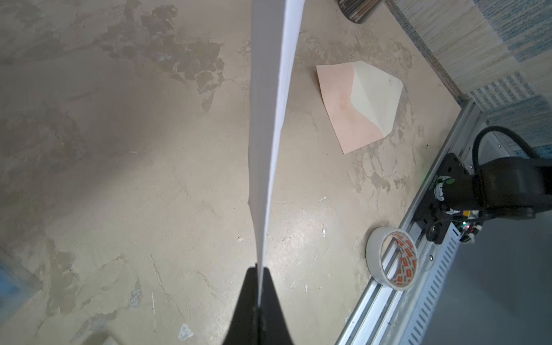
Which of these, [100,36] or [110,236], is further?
[100,36]

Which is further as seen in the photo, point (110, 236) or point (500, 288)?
point (500, 288)

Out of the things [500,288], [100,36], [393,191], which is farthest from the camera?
[500,288]

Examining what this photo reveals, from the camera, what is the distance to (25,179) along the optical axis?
0.670 feet

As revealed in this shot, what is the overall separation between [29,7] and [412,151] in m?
0.662

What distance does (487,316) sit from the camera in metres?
0.454

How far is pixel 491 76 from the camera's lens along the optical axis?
546 millimetres

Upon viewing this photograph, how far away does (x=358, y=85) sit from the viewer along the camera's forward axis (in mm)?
432

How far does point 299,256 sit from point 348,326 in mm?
126

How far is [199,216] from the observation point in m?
0.271

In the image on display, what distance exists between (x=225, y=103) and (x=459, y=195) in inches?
17.75

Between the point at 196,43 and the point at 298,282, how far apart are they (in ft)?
1.227

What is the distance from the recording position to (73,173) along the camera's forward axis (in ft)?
0.729

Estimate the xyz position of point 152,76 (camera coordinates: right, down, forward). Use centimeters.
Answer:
(-17.5, -12.8, 27.4)

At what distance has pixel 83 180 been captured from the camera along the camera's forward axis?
0.738 feet

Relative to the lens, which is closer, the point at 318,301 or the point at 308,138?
the point at 318,301

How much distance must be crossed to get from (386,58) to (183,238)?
1.785 ft

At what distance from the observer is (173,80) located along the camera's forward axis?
28.5 centimetres

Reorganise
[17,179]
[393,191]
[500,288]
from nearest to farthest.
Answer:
1. [17,179]
2. [393,191]
3. [500,288]

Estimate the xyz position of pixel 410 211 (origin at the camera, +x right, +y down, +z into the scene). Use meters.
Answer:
(0.256, 0.069, 0.429)

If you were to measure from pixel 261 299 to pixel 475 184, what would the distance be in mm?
473

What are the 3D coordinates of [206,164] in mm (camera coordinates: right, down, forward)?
(-99, -11, 285)

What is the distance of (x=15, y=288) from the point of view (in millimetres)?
188
